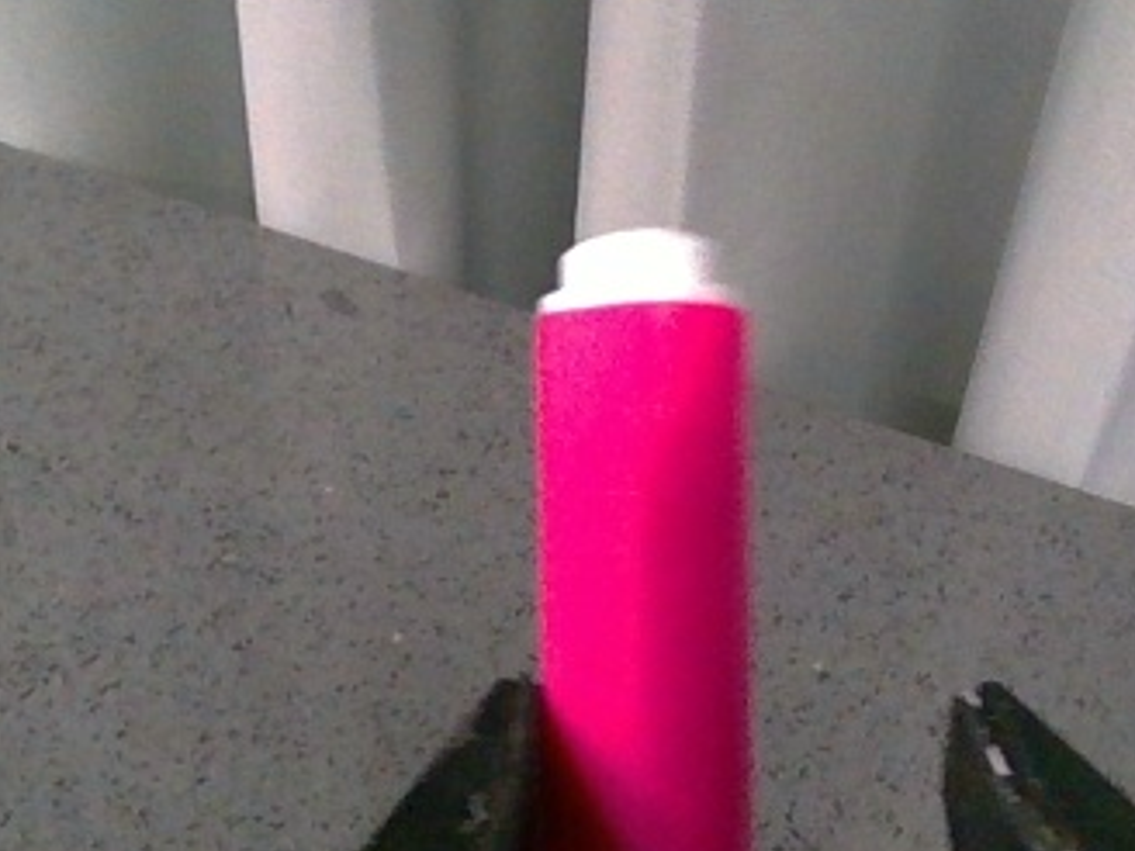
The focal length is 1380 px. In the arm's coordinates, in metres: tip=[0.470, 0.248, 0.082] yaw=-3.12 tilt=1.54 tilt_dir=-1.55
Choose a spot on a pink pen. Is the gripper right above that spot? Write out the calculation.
Pink pen: at (638, 340)
Spot straight below the gripper: (712, 716)
Error right in the picture ~ -0.007 m
Error up in the picture ~ 0.004 m
Picture right, in the arm's axes = (cos(yaw), sin(yaw)) = (cos(-3.12), sin(-3.12)) = (-1.000, -0.022)
Picture up, in the arm's axes = (-sin(yaw), cos(yaw)) = (0.022, -1.000)
Move = error right * picture right + error up * picture up = -0.007 * (-1.000, -0.022) + 0.004 * (0.022, -1.000) = (0.007, -0.004) m
Target = tip + move = (0.470, 0.248) + (0.007, -0.004) = (0.477, 0.244) m
Length of the move = sqrt(0.007**2 + (-0.004)**2) = 0.008 m
Lined up (within 0.02 m)? 0.008 < 0.02, so yes
